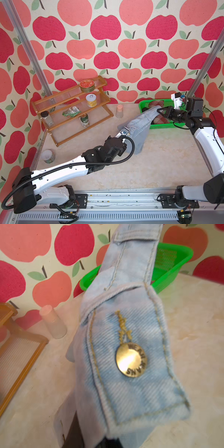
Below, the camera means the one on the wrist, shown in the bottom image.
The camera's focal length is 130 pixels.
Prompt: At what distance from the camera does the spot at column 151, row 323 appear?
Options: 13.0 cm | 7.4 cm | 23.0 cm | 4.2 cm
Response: 7.4 cm

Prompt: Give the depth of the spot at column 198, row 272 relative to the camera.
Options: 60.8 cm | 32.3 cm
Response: 60.8 cm

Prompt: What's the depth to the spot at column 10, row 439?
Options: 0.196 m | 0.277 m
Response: 0.277 m

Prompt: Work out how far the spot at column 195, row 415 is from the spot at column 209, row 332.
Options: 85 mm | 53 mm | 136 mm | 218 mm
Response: 218 mm

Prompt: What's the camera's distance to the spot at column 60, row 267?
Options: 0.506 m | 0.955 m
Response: 0.506 m

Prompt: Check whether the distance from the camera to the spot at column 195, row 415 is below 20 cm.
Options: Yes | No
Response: No

